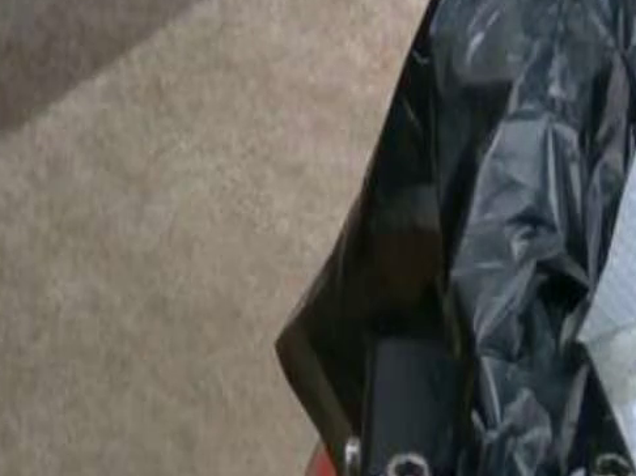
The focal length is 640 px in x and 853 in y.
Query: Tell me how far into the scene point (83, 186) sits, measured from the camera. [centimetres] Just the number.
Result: 53.9
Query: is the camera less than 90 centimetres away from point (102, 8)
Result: yes
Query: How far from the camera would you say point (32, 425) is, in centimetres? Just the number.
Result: 45.1
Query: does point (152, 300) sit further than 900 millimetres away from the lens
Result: no
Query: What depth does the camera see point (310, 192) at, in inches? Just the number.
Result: 23.9
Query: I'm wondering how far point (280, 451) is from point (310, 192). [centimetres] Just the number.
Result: 19.3
